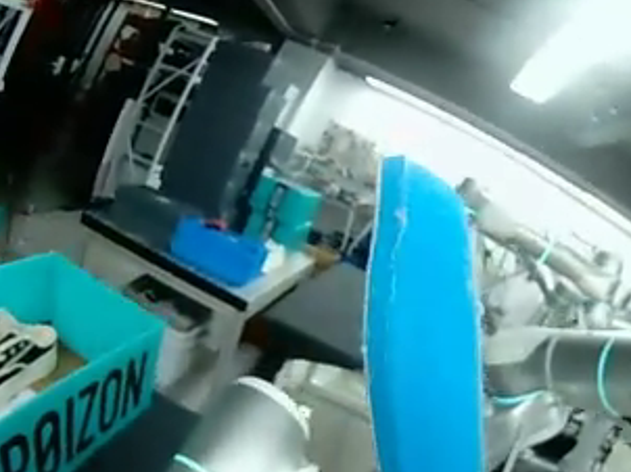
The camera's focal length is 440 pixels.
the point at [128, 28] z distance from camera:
419.1 centimetres
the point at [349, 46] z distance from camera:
479.2 centimetres
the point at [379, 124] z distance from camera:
492.7 centimetres
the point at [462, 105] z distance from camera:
446.3 centimetres
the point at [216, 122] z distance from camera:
183.0 centimetres
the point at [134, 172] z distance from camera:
406.3 centimetres
